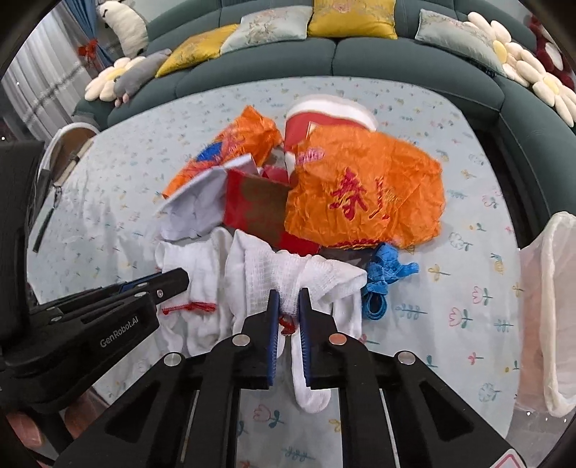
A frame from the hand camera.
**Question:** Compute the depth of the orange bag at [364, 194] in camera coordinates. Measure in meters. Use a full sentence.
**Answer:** From the viewpoint of this photo, the orange bag at [364, 194] is 0.137 m away.

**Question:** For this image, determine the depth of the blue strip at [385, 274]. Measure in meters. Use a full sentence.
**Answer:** From the lens, the blue strip at [385, 274] is about 0.140 m away.

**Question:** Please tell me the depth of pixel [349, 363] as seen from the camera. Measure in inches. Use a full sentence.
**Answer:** Pixel [349, 363] sits 2.5 in from the camera.

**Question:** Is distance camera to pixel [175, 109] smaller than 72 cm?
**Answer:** Yes

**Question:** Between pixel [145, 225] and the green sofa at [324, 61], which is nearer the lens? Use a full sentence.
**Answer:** Between the green sofa at [324, 61] and pixel [145, 225], the one more in the foreground is pixel [145, 225].

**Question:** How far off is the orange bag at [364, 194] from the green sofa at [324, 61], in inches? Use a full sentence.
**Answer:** The distance of the green sofa at [324, 61] from the orange bag at [364, 194] is about 29.8 in.

